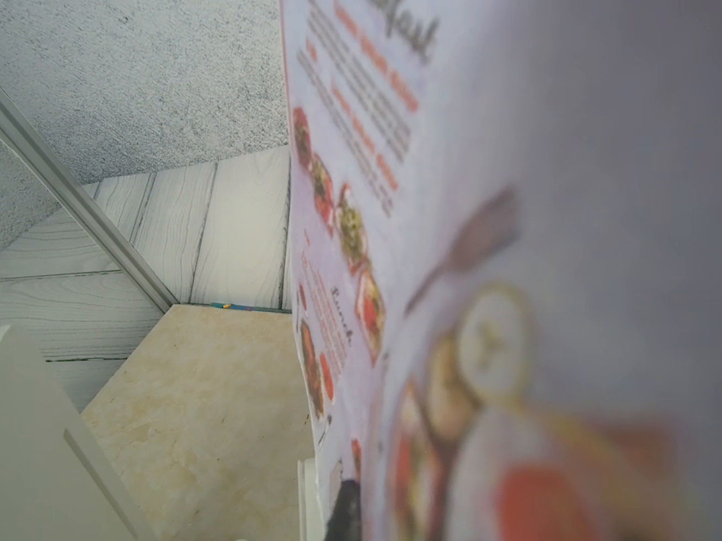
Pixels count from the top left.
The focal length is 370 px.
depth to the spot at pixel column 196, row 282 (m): 0.675
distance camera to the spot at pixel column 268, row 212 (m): 0.513
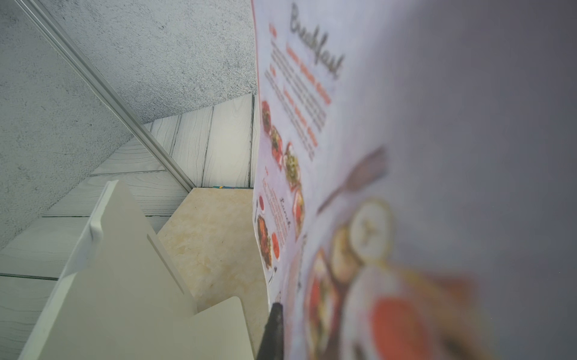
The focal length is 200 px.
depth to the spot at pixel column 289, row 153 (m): 0.093
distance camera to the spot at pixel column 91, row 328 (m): 0.142
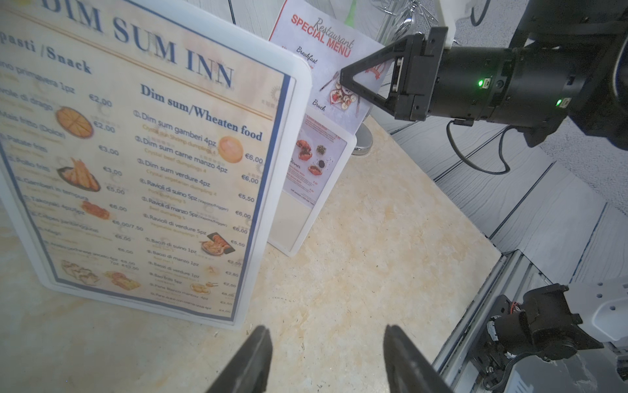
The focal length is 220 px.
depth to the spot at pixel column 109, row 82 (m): 0.141
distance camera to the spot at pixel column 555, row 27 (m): 0.157
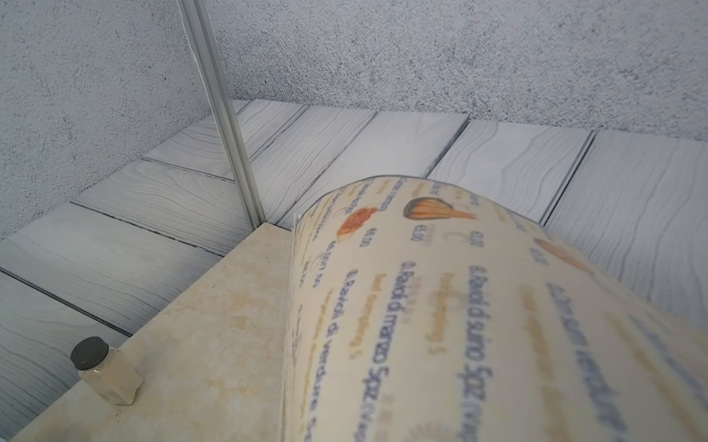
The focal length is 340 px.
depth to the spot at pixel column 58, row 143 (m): 0.424
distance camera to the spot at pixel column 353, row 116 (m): 0.530
